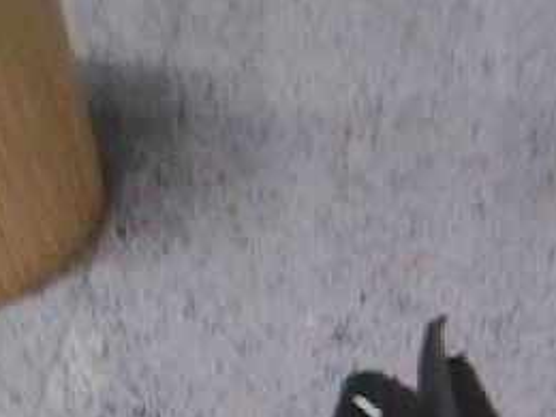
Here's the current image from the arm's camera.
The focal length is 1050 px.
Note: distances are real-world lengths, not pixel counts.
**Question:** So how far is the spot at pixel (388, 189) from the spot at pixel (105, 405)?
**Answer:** It's about 11.9 cm.

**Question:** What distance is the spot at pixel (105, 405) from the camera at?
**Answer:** About 32.1 cm.

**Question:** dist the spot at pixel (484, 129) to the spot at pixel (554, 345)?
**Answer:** Looks like 9.3 cm.

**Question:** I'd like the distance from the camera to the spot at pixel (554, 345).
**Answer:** 32.7 cm from the camera.

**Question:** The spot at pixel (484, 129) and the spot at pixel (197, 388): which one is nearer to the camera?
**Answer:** The spot at pixel (197, 388), it seems.

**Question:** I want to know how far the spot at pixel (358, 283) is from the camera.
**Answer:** It's about 34.4 cm away.

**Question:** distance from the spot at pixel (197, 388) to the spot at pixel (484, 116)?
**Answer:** About 14.8 cm, straight-line.

